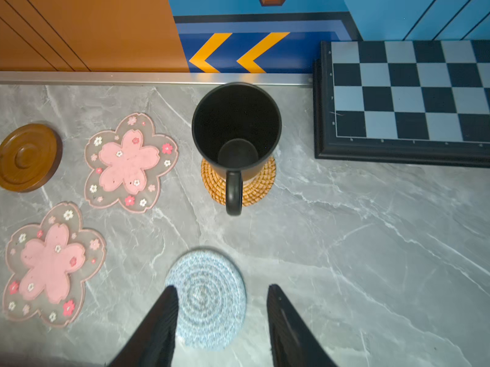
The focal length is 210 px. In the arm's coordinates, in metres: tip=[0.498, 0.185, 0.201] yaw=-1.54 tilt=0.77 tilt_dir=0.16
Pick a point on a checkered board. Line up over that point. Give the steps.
Checkered board: pixel (424, 95)
Going straight down, the gripper lands at: (236, 261)
Error right in the picture ≈ 0.247 m
Error up in the picture ≈ 0.190 m
Picture right, in the arm's axes = (cos(yaw), sin(yaw)) = (cos(-1.54), sin(-1.54)) = (0.031, -1.000)
Picture up, in the arm's axes = (-sin(yaw), cos(yaw)) = (1.000, 0.031)
Move = error right · picture right + error up · picture up = 0.247 · (0.031, -1.000) + 0.190 · (1.000, 0.031) = (0.198, -0.241) m
Target = tip + move = (0.498, 0.185) + (0.198, -0.241) = (0.696, -0.056) m
Length of the move = √(0.198² + (-0.241)²) = 0.312 m
Lined up to begin with (within 0.02 m)? 0.312 ≥ 0.02, so no
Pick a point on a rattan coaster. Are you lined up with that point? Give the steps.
Rattan coaster: pixel (259, 187)
Going straight down, the gripper lands at: (236, 261)
Error right in the picture ≈ 0.035 m
Error up in the picture ≈ 0.092 m
Picture right, in the arm's axes = (cos(yaw), sin(yaw)) = (cos(-1.54), sin(-1.54)) = (0.031, -1.000)
Picture up, in the arm's axes = (-sin(yaw), cos(yaw)) = (1.000, 0.031)
Move = error right · picture right + error up · picture up = 0.035 · (0.031, -1.000) + 0.092 · (1.000, 0.031) = (0.093, -0.032) m
Target = tip + move = (0.498, 0.185) + (0.093, -0.032) = (0.591, 0.153) m
Length of the move = √(0.093² + (-0.032)²) = 0.098 m
Lined up (within 0.02 m)? 0.098 ≥ 0.02, so no
